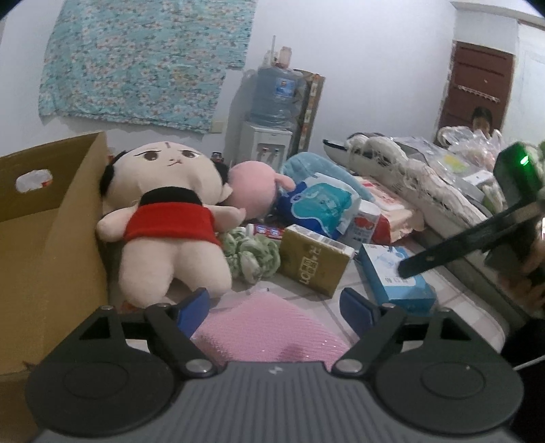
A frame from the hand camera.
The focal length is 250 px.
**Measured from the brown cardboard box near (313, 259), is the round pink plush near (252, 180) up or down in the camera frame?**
up

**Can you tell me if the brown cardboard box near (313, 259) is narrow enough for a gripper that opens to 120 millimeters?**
yes

